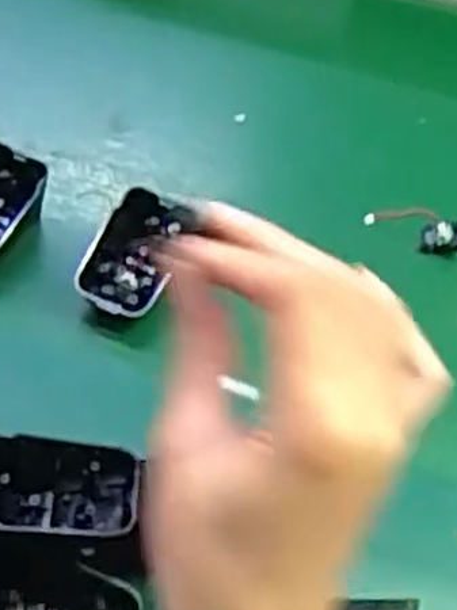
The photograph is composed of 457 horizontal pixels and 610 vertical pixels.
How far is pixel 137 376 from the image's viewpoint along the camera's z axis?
518mm

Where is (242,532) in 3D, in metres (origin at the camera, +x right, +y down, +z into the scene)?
(0.003, 0.062, 0.275)

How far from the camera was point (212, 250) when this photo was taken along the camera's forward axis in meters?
0.302

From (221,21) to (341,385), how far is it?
1.658 feet

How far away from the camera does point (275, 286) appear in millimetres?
284

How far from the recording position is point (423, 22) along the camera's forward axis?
0.733m

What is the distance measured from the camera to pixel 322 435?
265 millimetres

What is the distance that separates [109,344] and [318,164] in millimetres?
230

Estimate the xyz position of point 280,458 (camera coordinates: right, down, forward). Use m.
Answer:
(0.013, 0.041, 0.268)

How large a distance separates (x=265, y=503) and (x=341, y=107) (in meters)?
0.464

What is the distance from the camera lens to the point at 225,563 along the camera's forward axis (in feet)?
0.915

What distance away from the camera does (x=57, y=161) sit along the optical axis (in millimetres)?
778

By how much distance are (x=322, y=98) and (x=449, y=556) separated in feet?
1.169

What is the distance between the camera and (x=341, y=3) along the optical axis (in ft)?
2.424

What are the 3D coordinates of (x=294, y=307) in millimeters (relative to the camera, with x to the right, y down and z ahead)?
(18, 0, 280)

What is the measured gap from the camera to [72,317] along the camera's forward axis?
527 mm
